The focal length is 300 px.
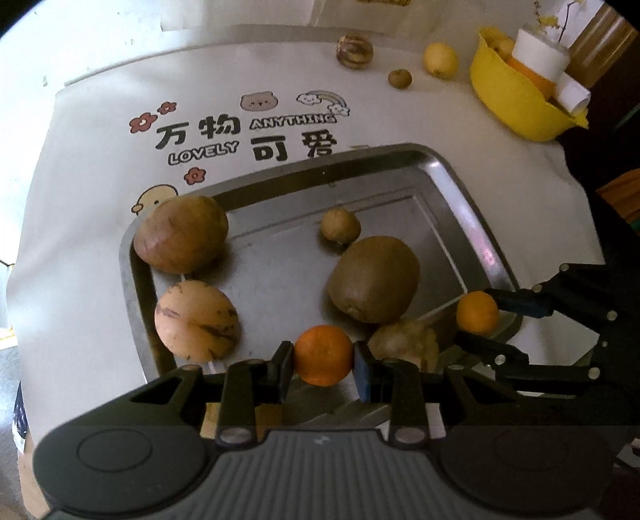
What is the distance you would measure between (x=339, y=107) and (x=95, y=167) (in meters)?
0.261

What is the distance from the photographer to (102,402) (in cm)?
15.9

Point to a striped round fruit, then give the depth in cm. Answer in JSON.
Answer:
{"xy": [355, 51], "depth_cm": 27.7}

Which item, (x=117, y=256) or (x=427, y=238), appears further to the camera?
(x=427, y=238)

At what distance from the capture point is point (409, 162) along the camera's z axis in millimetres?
267

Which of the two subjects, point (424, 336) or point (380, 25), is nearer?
point (424, 336)

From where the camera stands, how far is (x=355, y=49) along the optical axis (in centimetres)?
27.5

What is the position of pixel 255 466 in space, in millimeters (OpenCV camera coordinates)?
(-13, 37, 49)

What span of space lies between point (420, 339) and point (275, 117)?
0.241 meters

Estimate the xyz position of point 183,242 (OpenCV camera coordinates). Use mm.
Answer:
(-85, -21, 165)

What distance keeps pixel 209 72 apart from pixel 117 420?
0.360 meters

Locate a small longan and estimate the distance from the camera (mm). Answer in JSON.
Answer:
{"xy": [339, 225], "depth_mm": 210}

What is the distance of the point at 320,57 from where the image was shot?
12.06 inches

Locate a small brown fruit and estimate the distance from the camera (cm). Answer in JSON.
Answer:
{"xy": [401, 78], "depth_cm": 29.6}

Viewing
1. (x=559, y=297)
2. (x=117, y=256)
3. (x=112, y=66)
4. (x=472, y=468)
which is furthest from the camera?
(x=112, y=66)

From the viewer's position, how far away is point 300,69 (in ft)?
0.961

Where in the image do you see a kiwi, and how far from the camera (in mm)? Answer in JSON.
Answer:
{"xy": [374, 277], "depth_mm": 176}

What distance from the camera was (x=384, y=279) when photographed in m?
0.177

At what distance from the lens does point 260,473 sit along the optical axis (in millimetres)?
47

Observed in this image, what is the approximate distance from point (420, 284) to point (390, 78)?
0.264 meters

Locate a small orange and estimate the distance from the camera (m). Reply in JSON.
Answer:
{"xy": [322, 354], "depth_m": 0.140}

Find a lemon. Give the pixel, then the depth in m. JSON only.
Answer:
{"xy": [439, 60], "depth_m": 0.311}

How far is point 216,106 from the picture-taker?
25.4cm
